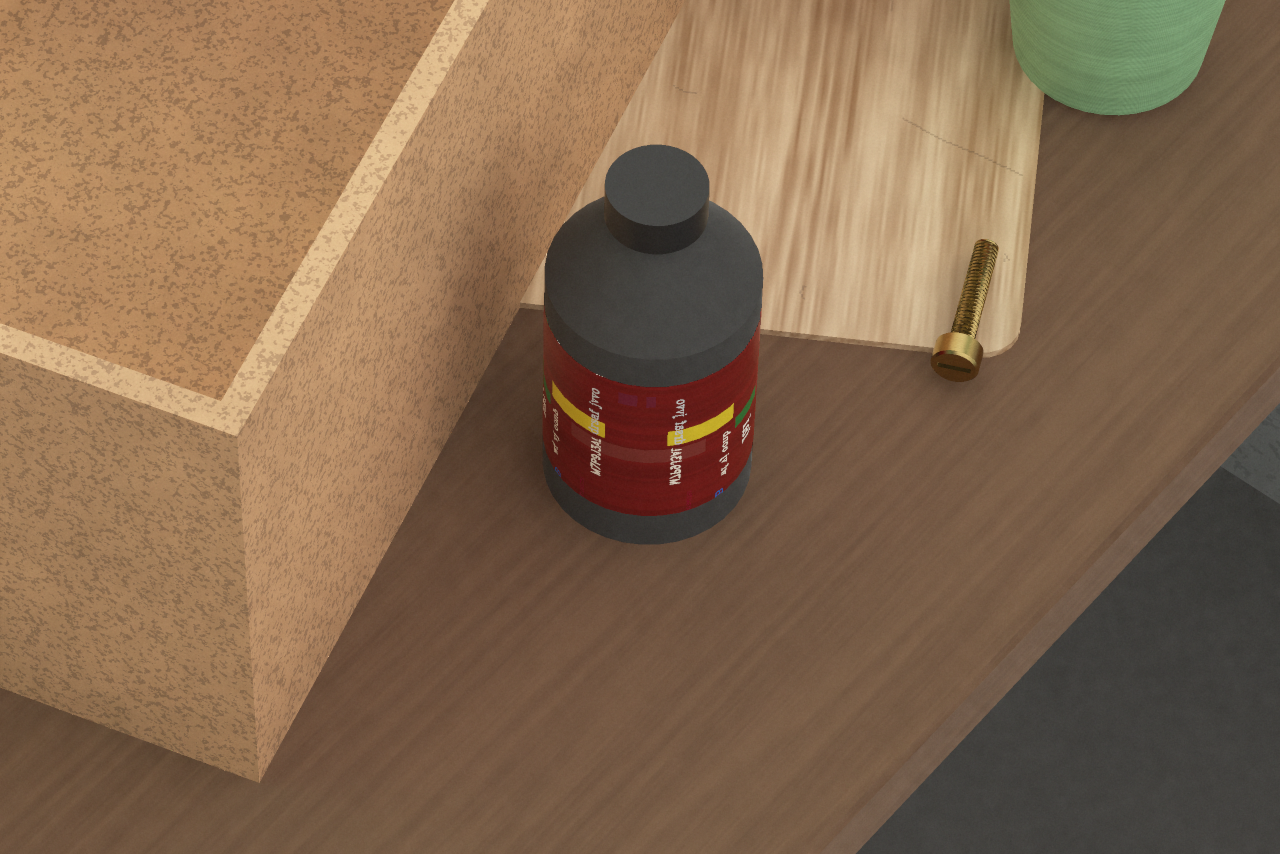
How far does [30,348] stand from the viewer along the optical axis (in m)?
1.47

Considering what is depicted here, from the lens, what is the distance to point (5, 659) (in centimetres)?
159.6

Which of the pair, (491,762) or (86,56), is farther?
(86,56)

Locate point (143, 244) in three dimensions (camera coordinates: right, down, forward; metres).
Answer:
(-0.155, -0.057, 1.706)

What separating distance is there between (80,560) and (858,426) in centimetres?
26.6

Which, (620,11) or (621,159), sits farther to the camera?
(620,11)

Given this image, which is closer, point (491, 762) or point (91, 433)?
point (91, 433)

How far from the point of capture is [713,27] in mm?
1765

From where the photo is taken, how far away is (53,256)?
5.585 ft

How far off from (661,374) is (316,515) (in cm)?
10.9

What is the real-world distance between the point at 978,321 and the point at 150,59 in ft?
0.93

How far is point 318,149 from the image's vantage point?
1.73 m

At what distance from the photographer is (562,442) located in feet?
5.33

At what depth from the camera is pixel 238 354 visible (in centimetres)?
168.1

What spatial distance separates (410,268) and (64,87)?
0.22 meters

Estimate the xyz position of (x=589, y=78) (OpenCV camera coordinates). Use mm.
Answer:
(-16, -108, 1686)

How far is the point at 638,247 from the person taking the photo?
61.35 inches
